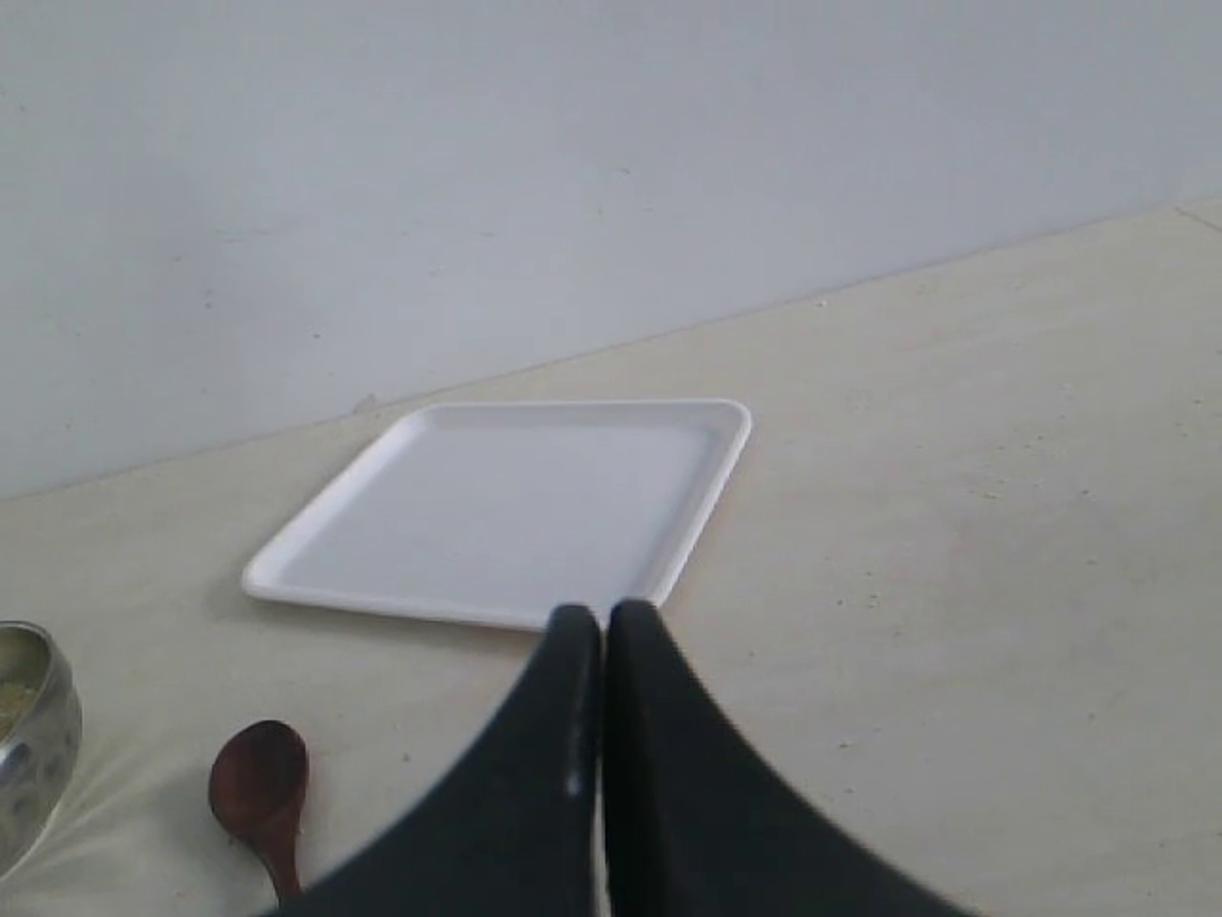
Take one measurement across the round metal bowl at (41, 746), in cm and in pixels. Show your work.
Actual size: about 8.6 cm
Edge pixels: (41, 629), (41, 830)
Size in the image = 830 - 629 = 201 px
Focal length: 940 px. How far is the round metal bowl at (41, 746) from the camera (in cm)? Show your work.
Distance from the camera = focal length * actual size / size in the image = 940 * 8.6 / 201 = 40.2 cm
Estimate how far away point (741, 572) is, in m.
0.442
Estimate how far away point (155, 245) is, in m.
0.650
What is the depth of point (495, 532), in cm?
52.1
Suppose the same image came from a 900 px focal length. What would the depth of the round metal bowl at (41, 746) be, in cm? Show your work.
Distance from the camera = focal length * actual size / size in the image = 900 * 8.6 / 201 = 38.5 cm
